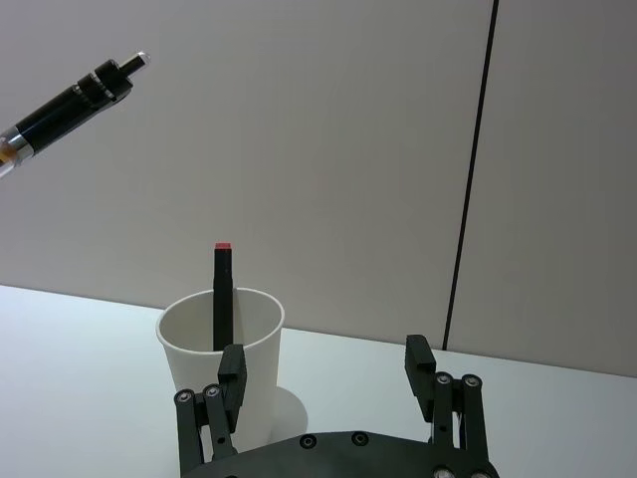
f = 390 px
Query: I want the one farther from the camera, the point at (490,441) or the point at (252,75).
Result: the point at (252,75)
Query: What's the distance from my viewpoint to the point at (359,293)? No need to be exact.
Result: 43 cm
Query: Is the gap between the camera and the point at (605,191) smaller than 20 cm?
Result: no
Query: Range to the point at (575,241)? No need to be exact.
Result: 36 cm
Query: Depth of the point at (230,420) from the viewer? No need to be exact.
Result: 14 cm
